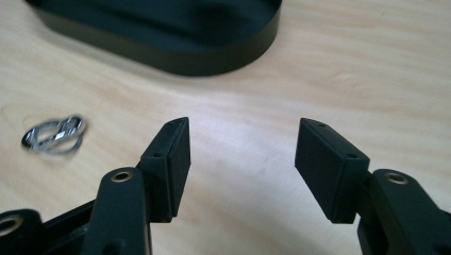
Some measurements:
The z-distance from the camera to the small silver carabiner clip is 174 millimetres.
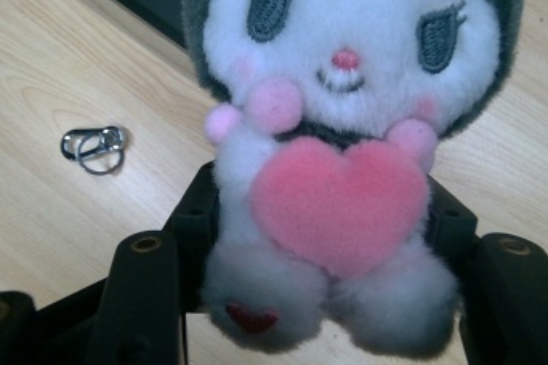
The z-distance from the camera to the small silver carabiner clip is 243 millimetres.
